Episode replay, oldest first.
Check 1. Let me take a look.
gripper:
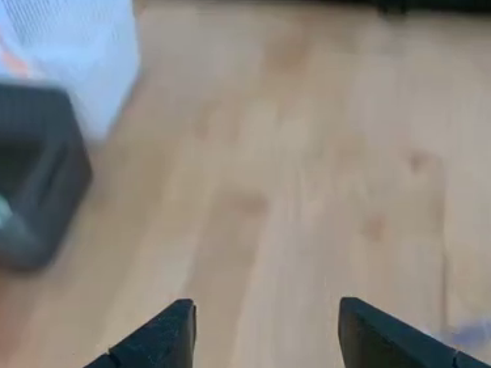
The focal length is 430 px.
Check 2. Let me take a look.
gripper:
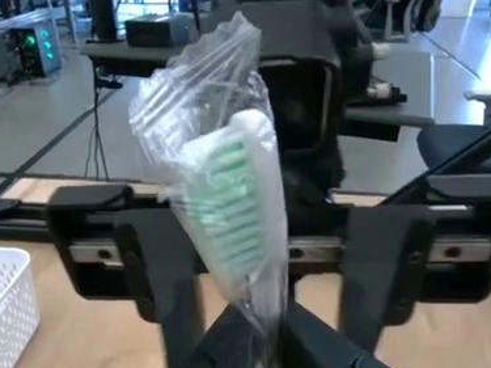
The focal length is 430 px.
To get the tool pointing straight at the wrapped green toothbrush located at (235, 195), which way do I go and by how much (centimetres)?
left 0.8; up 3.3
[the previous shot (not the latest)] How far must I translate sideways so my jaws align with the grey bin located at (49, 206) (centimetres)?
left 14.4
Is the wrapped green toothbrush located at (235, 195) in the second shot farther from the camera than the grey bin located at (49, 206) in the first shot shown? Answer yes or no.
no
